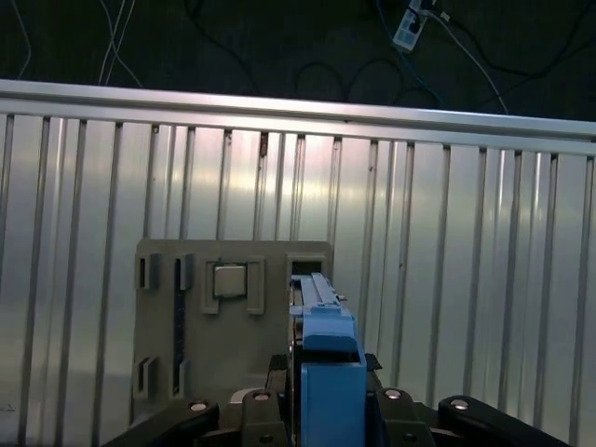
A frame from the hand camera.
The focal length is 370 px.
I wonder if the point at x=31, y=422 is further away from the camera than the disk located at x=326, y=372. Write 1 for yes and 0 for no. 1
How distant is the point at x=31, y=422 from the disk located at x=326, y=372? 17.2 inches
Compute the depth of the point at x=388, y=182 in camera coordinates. 15.9 inches
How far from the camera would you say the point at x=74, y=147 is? 15.8 inches
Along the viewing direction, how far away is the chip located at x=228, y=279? 15.0 inches
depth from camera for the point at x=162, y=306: 15.3 inches
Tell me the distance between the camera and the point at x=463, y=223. 15.8 inches
